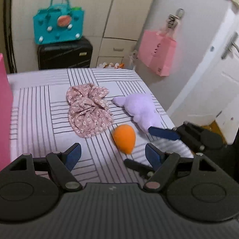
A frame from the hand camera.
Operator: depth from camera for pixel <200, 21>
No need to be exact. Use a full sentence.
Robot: The depth of pixel <200, 21> is 21in.
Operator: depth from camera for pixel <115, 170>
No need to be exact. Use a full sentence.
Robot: The depth of pixel <115, 170> is 9in.
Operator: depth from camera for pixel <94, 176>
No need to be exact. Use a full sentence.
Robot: The depth of pixel <94, 176> is 8in.
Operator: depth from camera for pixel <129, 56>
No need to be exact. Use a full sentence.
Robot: The depth of pixel <129, 56> is 45in.
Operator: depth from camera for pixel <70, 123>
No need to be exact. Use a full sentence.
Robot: The depth of pixel <70, 123> is 10in.
